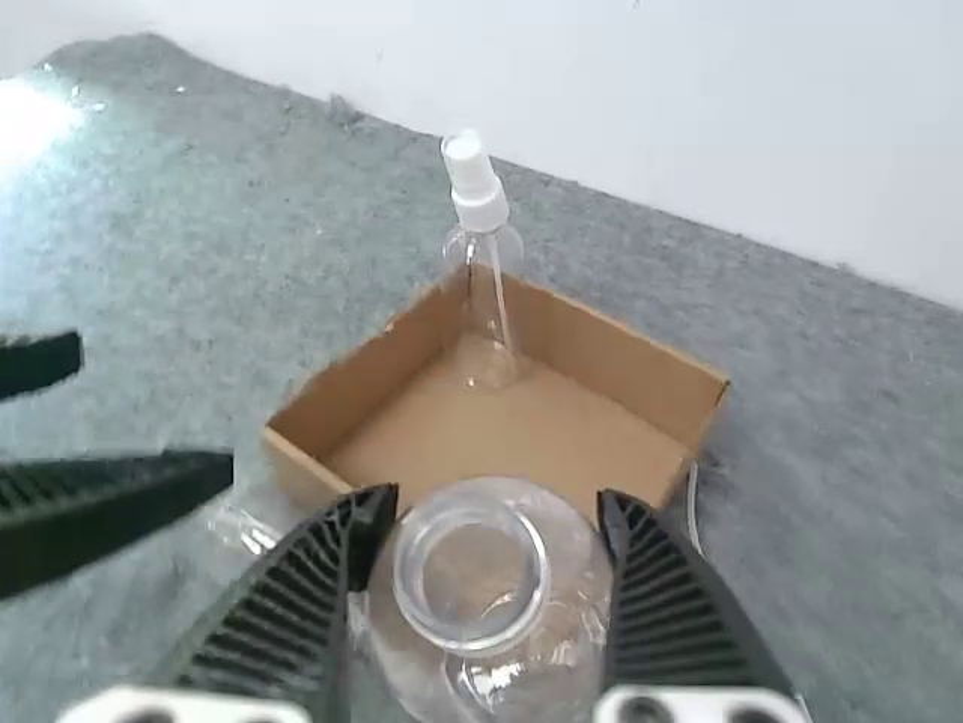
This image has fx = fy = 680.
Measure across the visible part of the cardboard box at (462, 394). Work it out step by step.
Physical size ≈ 19.5 cm
Endpoints: (305, 387), (717, 407)
Apparent size = √((717 − 305)² + (407 − 387)²) = 412 px
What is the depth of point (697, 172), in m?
0.469
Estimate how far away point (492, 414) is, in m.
0.368
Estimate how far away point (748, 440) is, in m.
0.365
